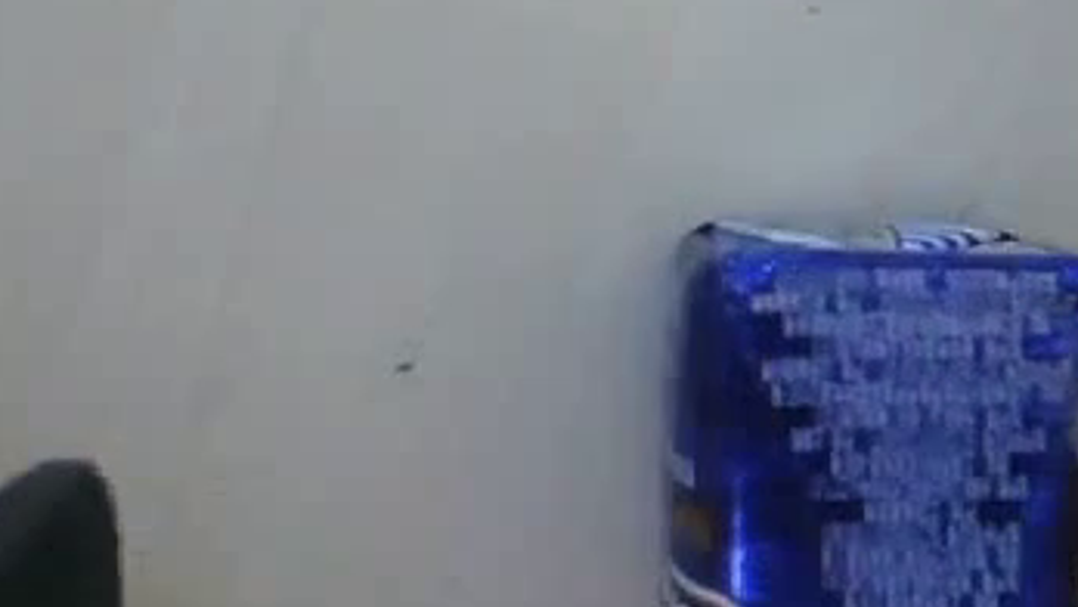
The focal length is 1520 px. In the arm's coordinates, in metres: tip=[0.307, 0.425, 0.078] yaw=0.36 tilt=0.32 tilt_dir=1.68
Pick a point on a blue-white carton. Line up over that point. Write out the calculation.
Blue-white carton: pixel (906, 568)
Spot straight below the gripper: (605, 394)
Offset right in the image ≈ 0.024 m
Offset up in the image ≈ -0.006 m
Image right, in the arm's axes = (cos(yaw), sin(yaw)) = (cos(0.36), sin(0.36)) = (0.936, 0.352)
Image up, in the arm's axes = (-sin(yaw), cos(yaw)) = (-0.352, 0.936)
Move = offset right × image right + offset up × image up = 0.024 × (0.936, 0.352) + (-0.006) × (-0.352, 0.936) = (0.025, 0.003) m
New position = tip + move = (0.307, 0.425) + (0.025, 0.003) = (0.332, 0.428) m
Length of the move = √(0.025² + 0.003²) = 0.025 m
Lined up already (within 0.02 m)? 0.025 ≥ 0.02, so no
